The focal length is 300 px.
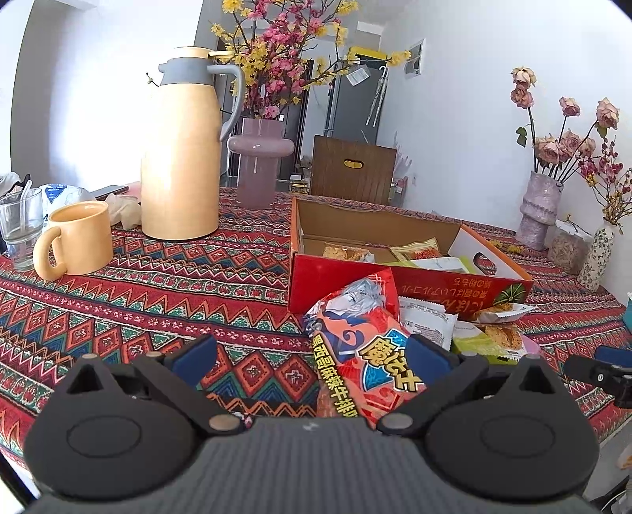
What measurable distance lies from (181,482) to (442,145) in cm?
199.7

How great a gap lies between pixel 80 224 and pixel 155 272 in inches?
4.80

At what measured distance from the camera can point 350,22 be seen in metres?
3.010

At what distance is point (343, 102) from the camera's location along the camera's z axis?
9.481 feet

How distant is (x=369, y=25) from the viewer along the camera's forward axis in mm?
2924

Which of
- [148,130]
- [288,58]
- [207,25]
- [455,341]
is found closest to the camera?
[455,341]

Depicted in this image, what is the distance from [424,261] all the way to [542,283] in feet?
1.176

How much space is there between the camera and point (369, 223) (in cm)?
51.1

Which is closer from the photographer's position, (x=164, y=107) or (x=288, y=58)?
(x=164, y=107)

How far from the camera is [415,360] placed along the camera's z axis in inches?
4.75

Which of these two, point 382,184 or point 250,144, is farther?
point 382,184

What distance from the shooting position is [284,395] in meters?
0.215

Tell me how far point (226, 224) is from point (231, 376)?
14.40 inches

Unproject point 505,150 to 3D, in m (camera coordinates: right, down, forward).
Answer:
(0.893, -0.519, 1.072)

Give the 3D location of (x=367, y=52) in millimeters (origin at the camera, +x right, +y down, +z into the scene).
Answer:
(637, -2426, 2726)

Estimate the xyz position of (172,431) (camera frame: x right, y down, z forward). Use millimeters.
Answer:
(-30, 36, 51)

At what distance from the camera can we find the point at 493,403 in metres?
0.058

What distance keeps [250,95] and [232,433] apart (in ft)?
2.086

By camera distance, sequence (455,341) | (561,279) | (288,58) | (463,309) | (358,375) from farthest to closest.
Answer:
(561,279), (288,58), (463,309), (455,341), (358,375)

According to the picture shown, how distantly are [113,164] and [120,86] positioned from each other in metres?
0.854

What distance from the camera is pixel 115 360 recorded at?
20.4 centimetres

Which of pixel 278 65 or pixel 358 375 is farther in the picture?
pixel 278 65

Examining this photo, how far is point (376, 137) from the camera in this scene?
10.016 feet
